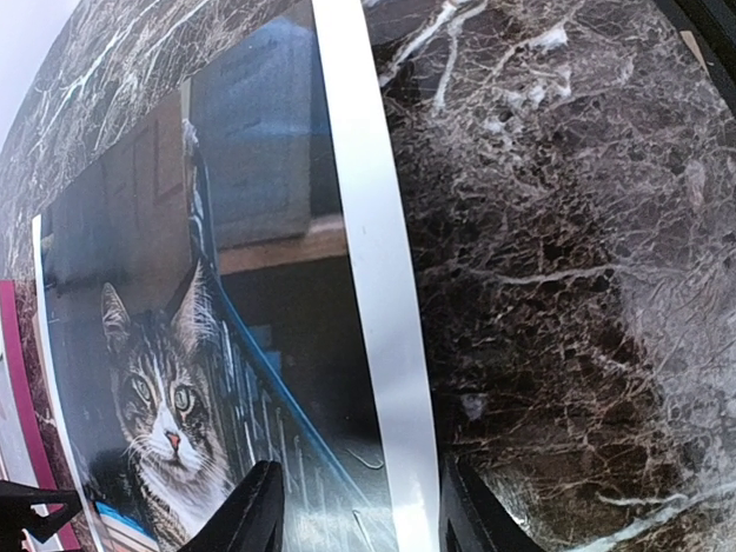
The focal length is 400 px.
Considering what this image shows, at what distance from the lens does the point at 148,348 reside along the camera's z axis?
6.56 inches

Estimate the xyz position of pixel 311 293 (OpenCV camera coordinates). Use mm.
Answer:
(-17, 5, 123)

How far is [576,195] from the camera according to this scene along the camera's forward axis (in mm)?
91

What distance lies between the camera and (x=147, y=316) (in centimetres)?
16.6

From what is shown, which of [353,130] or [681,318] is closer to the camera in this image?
[681,318]

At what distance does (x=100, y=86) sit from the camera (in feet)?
0.685

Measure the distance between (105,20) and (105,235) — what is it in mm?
184

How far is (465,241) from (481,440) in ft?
0.180

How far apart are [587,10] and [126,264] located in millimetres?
216

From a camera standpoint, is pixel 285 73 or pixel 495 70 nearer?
pixel 495 70

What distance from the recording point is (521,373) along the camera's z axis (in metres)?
0.098

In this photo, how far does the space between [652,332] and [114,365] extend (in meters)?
0.234

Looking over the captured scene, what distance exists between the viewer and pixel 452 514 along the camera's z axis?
84 millimetres

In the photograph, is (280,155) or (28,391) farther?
(28,391)

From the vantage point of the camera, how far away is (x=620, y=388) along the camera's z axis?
0.086 metres

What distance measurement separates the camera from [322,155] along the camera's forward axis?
0.123m

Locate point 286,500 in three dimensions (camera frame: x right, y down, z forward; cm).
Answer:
(-2.9, 8.1, 12.8)

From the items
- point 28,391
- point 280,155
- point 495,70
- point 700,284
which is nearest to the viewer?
point 700,284

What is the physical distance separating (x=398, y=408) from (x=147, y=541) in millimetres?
204

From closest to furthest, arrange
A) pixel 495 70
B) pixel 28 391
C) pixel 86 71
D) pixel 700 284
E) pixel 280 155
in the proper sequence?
pixel 700 284, pixel 495 70, pixel 280 155, pixel 86 71, pixel 28 391

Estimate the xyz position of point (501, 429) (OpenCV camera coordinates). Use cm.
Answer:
(3.6, 4.1, 10.0)

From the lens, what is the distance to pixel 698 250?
7.7 centimetres

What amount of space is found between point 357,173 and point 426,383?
6.4cm
